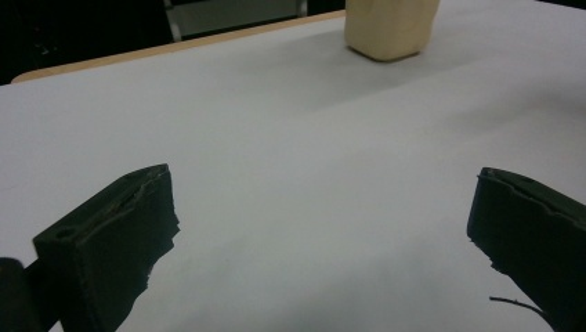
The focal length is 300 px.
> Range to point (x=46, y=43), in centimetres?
141.6
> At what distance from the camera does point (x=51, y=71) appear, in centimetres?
41.2
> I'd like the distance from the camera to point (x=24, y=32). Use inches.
43.0
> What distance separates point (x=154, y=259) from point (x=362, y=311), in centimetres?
10.2
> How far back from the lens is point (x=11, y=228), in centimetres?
18.4
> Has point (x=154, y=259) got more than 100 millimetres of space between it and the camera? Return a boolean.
False
